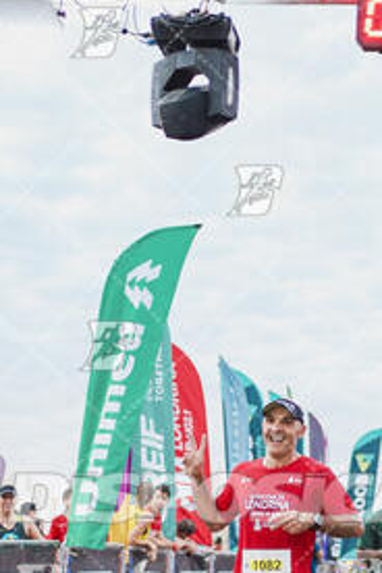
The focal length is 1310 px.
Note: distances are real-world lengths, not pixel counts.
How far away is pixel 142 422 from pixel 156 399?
2.11 ft

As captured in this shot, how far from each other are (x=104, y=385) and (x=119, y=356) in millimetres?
365

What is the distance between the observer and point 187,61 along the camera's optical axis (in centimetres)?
927

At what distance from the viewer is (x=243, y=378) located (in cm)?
2489

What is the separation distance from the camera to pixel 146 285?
14.5 meters

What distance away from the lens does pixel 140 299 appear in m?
14.4

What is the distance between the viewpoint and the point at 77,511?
12940mm

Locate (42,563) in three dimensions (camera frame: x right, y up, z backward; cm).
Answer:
(-131, -244, -1146)

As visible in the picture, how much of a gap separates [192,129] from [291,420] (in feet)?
9.66

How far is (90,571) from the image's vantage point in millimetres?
12890

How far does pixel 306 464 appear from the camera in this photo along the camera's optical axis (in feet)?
23.1

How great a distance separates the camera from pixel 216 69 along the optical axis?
9240 millimetres

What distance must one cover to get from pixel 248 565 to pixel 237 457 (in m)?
16.6

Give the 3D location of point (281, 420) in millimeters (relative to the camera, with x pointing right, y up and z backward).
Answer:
(475, -705, -6870)

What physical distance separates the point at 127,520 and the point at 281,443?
26.0 feet

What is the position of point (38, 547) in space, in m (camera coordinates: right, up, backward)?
(-1.33, -2.26, -11.34)

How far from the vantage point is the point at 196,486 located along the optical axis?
264 inches
